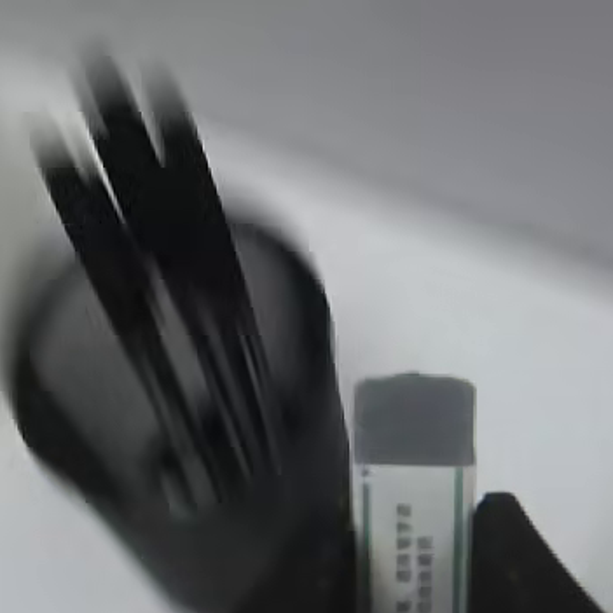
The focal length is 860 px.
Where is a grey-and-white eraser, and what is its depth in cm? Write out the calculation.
Pixel: (414, 575)
Edge pixels: (360, 576), (467, 576)
Size in the image = 467 - 360 = 107 px
Actual size: about 1.3 cm
Depth = focal length * actual size / size in the image = 860 * 1.3 / 107 = 10.4 cm
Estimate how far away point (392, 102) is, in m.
0.33
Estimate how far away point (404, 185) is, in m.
0.34
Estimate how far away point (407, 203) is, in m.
0.34
